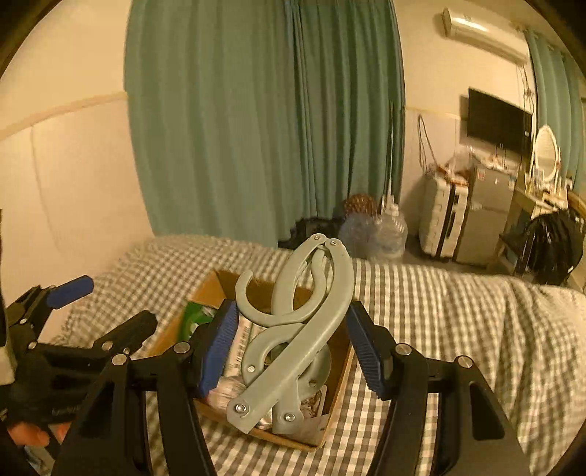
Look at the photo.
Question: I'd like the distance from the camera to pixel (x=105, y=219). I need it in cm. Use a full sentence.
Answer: The estimated depth of pixel (x=105, y=219) from the camera is 48.6cm.

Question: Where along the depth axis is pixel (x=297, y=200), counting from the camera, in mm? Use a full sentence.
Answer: The camera sees pixel (x=297, y=200) at a depth of 2075mm.

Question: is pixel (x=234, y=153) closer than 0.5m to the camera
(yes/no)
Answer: No

